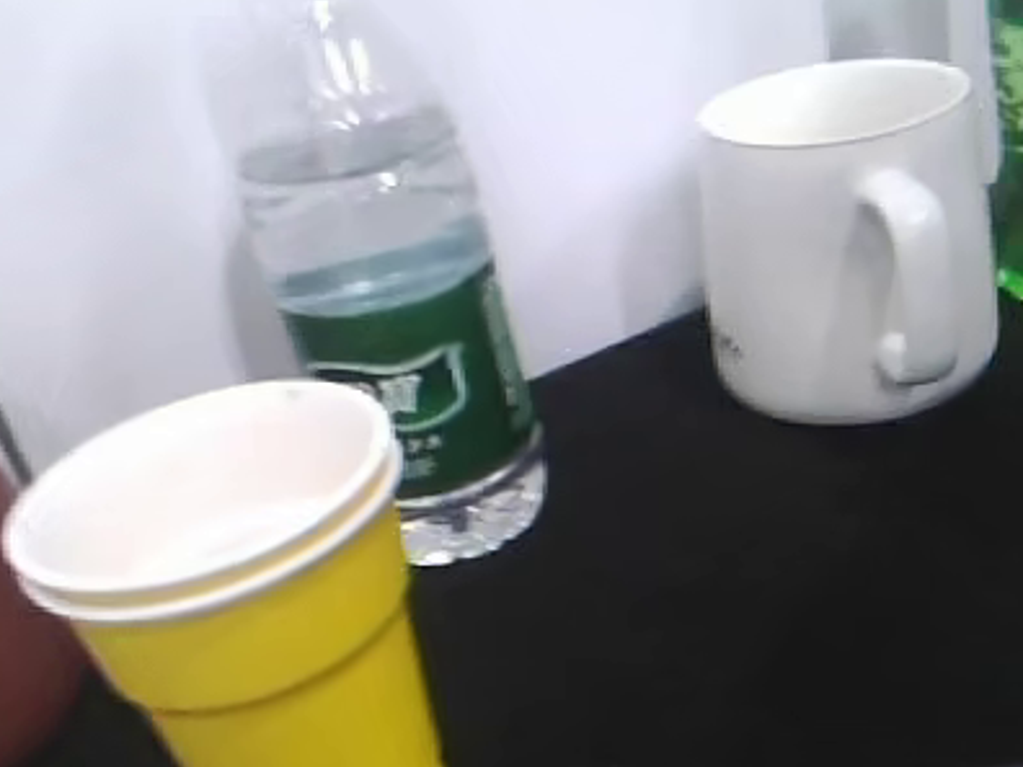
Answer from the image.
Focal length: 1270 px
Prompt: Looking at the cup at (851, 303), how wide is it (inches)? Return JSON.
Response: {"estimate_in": 3.3}

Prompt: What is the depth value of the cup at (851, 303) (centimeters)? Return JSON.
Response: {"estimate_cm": 36.5}

